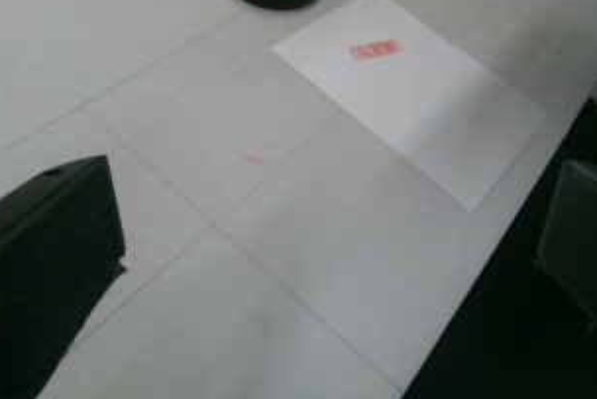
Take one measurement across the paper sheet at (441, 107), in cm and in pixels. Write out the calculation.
Real size: about 14.7 cm
Edge pixels: (328, 15), (509, 163)
Apparent size = sqrt((509 - 328)^2 + (163 - 15)^2) = 234 px
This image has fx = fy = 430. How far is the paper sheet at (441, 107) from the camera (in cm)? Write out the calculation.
Depth = focal length * real size / apparent size = 430 * 14.7 / 234 = 27.0 cm
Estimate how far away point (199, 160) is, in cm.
20.8
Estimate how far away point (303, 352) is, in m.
0.174
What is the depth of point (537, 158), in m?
0.253
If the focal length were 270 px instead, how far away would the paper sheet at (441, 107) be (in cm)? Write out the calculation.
Depth = focal length * real size / apparent size = 270 * 14.7 / 234 = 17.0 cm
